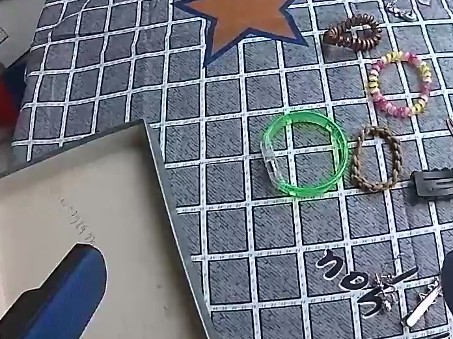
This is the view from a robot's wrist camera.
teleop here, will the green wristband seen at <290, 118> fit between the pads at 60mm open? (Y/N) N
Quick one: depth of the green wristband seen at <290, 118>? around 369mm
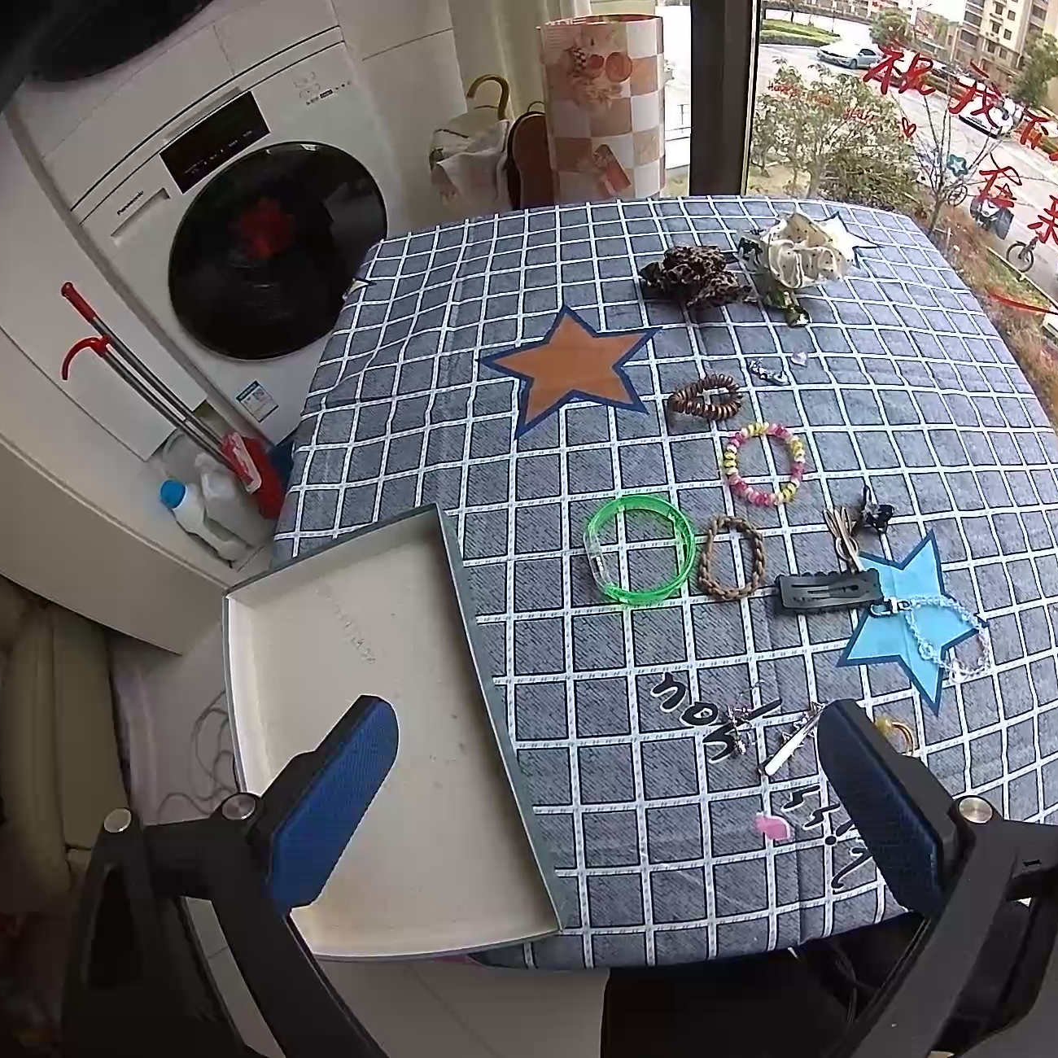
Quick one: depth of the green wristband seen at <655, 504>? around 360mm
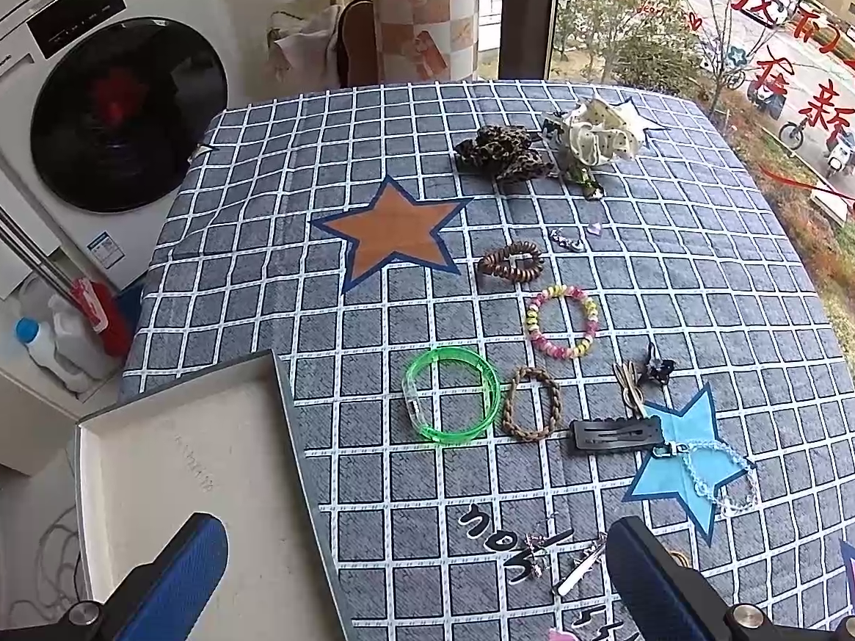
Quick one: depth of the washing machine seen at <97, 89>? around 633mm
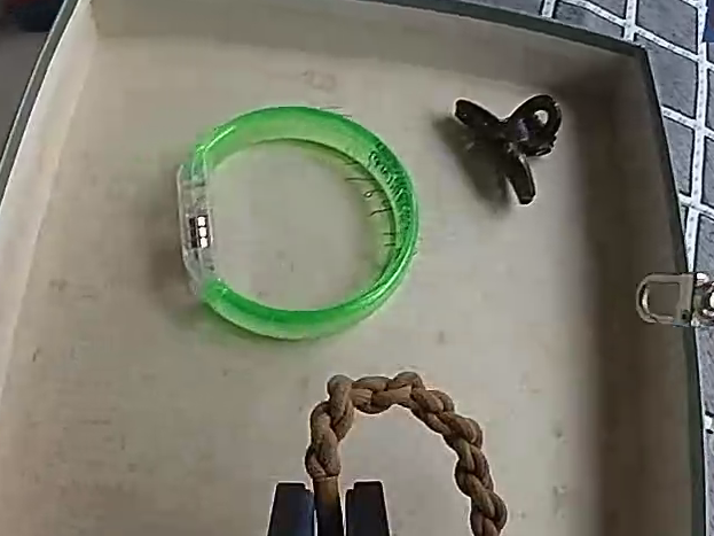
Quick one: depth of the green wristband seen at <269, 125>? around 231mm
